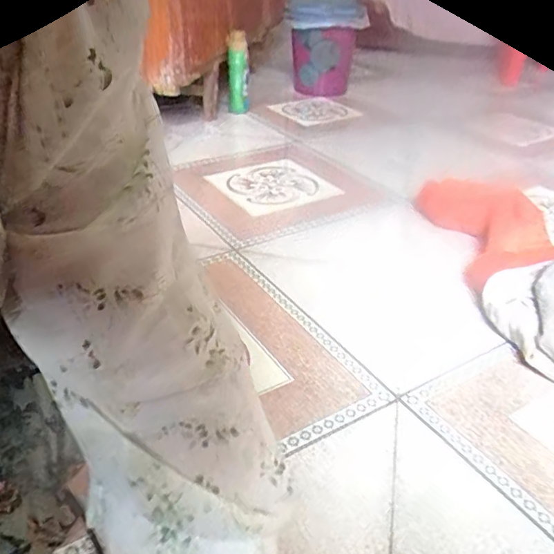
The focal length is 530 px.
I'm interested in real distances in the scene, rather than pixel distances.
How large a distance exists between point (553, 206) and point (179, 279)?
105.2 cm

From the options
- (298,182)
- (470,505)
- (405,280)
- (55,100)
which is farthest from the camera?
(298,182)

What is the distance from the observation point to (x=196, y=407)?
253 mm

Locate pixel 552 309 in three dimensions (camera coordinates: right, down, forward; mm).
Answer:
(354, 41, 682)

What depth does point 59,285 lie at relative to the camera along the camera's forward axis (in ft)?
0.699

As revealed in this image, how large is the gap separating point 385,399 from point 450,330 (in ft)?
0.952

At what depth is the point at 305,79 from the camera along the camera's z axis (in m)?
1.680

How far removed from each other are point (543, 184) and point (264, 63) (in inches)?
40.38

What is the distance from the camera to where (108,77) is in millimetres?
179

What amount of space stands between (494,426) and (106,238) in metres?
0.567

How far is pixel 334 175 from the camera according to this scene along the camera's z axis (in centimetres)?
130.0

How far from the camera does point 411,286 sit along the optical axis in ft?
3.408

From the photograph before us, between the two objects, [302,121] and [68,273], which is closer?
[68,273]

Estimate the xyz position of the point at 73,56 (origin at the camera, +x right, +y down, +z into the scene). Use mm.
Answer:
(-66, -72, 173)

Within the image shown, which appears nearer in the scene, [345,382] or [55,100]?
[55,100]

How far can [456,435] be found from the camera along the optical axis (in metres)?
0.614

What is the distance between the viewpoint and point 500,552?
501 millimetres

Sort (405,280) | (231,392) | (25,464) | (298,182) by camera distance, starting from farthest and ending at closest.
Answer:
(298,182), (405,280), (25,464), (231,392)

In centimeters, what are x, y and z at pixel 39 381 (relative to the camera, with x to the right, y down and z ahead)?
(-15.6, 6.9, 34.9)

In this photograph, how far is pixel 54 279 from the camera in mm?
211

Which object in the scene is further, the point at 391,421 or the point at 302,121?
the point at 302,121

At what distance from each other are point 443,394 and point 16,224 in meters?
0.586

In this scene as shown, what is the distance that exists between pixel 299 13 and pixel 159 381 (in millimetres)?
1789
